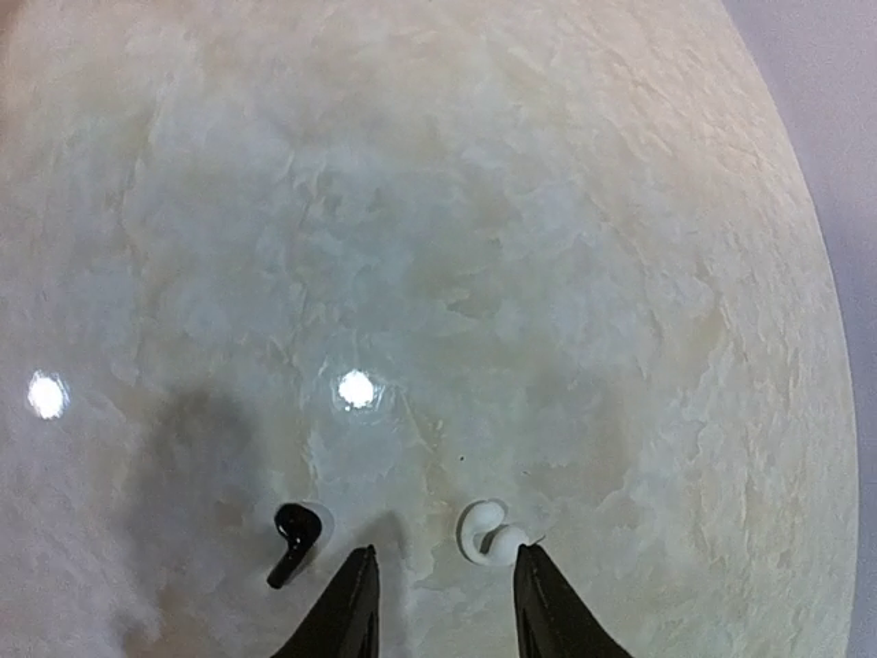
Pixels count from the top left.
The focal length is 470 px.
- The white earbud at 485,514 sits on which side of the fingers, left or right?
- Right.
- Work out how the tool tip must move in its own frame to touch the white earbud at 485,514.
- 1.7 cm to the right, 5.3 cm down, 6.4 cm forward.
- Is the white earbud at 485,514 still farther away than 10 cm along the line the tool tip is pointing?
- No.
